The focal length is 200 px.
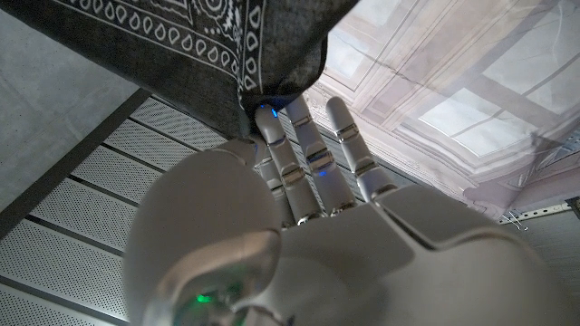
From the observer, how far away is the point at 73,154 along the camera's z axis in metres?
1.009

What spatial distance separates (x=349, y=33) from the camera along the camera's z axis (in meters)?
0.398

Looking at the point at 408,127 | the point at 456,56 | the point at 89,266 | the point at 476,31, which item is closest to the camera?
the point at 476,31

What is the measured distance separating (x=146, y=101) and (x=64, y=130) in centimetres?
42.5

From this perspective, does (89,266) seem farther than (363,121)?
Yes

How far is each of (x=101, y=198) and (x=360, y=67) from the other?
1219mm

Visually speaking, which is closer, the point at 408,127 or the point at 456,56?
the point at 456,56

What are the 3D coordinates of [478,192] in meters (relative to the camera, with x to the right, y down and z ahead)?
(0.558, 0.065, 0.581)

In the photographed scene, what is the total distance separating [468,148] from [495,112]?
110mm

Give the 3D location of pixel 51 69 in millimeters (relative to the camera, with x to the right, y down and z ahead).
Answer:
(-935, -363, 805)

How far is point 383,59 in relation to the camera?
0.411m

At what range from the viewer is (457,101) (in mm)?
416

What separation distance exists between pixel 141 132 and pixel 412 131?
1341 millimetres

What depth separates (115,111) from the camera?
1174mm

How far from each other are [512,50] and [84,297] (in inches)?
55.09

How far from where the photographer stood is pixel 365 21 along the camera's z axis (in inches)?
14.52

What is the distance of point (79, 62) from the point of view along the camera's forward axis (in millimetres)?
893

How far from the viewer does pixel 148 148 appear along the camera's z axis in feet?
3.760

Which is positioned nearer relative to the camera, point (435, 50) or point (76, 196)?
point (435, 50)

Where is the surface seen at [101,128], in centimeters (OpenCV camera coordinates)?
(-100.9, -20.2, 110.8)

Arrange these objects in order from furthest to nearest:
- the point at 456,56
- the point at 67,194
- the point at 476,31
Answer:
the point at 67,194 → the point at 456,56 → the point at 476,31

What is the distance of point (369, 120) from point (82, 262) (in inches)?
47.51

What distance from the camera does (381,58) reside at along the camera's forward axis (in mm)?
411
